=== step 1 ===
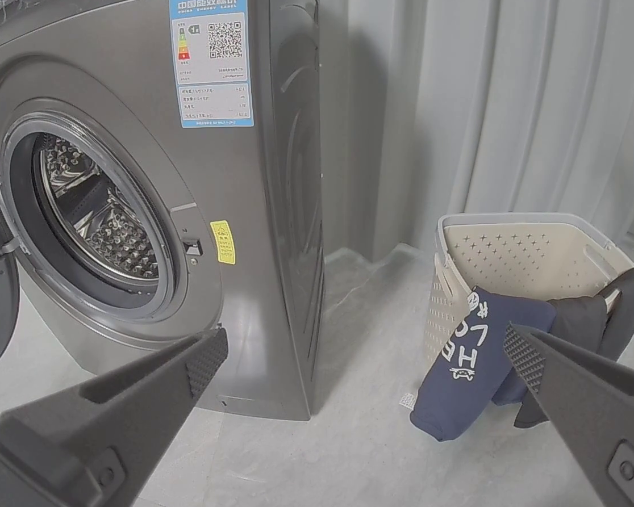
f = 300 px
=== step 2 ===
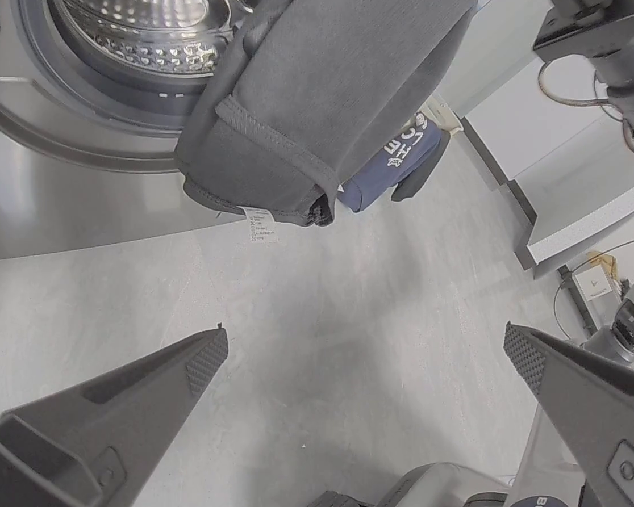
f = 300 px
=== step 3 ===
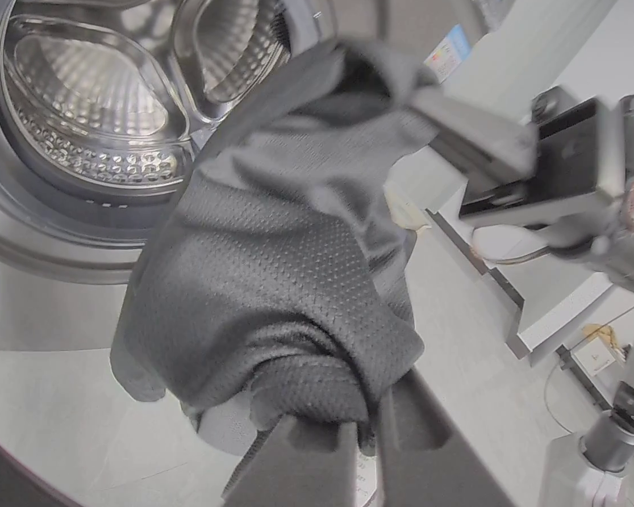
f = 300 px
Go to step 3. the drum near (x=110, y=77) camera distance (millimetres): 387
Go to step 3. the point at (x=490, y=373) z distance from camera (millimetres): 1302
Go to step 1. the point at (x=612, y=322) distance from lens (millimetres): 371
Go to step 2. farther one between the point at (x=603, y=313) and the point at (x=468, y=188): point at (x=603, y=313)
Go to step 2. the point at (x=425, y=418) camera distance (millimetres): 741
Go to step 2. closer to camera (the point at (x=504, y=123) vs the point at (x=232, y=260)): point at (x=232, y=260)
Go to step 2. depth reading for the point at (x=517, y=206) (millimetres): 2203
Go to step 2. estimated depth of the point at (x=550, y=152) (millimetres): 1780
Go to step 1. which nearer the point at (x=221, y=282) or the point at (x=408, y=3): point at (x=221, y=282)
